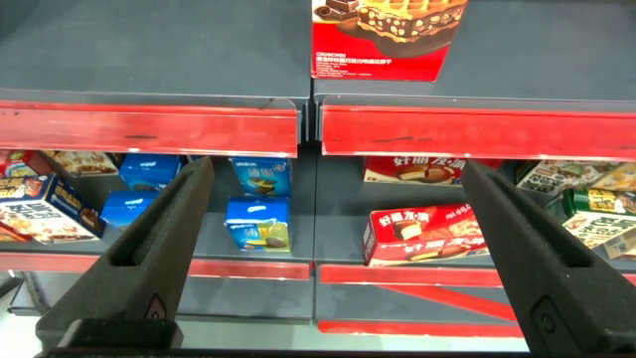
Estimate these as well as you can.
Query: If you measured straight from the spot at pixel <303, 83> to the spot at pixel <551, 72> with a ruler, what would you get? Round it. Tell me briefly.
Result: 0.18 meters
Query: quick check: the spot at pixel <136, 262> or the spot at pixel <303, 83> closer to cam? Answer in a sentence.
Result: The spot at pixel <136, 262> is closer to the camera.
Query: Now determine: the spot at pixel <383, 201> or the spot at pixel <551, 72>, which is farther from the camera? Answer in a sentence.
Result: The spot at pixel <383, 201> is farther.
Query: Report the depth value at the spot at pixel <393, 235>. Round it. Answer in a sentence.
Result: It's about 0.47 meters away.
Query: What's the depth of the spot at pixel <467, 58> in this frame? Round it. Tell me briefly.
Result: Close to 0.24 meters.
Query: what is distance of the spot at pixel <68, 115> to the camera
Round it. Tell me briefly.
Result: Depth: 0.23 meters.
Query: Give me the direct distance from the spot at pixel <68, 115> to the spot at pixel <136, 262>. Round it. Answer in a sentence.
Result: I get 0.21 meters.
